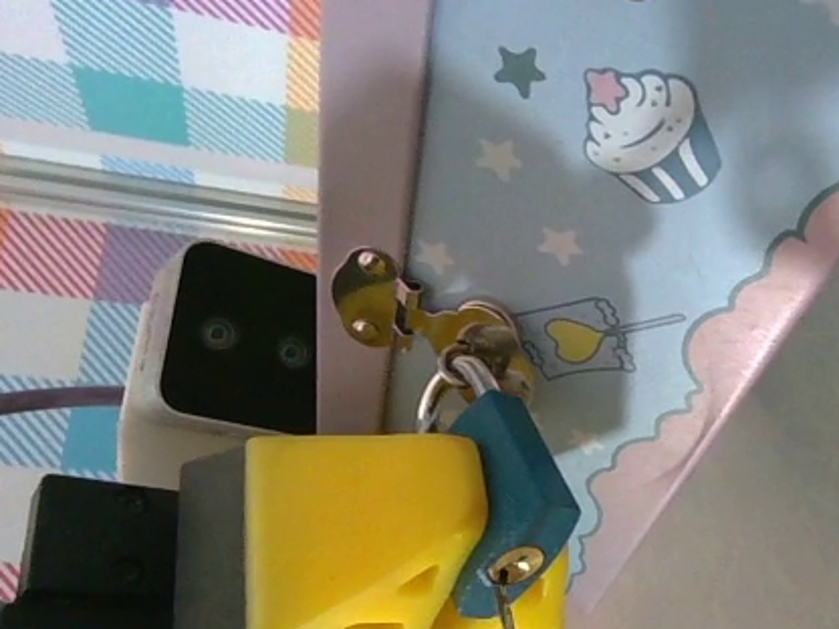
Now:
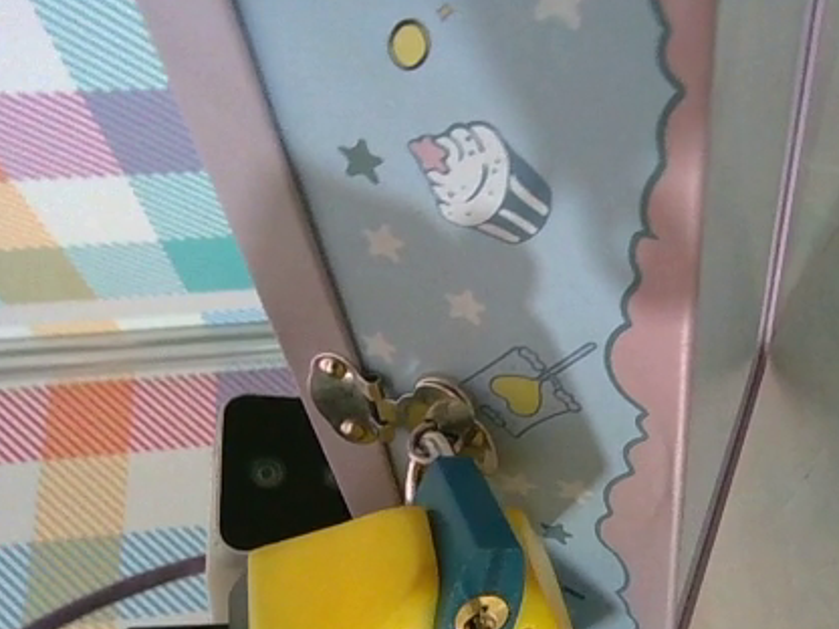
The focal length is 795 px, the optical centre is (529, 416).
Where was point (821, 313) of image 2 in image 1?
hidden
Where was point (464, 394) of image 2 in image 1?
moved
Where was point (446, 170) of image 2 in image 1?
moved
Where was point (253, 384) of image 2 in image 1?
[145, 244]
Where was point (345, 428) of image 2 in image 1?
moved
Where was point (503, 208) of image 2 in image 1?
moved
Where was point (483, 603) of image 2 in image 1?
moved
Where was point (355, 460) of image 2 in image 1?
moved
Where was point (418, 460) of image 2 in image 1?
moved
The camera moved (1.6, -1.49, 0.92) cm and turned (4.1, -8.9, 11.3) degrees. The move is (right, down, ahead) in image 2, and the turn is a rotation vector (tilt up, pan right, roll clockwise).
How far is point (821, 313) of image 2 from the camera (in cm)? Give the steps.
In image 1: hidden, so can't triangulate
Estimated depth ≈ 22.5 cm
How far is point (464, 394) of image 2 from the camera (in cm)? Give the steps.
In image 1: it moved, so can't triangulate
Estimated depth ≈ 13.6 cm
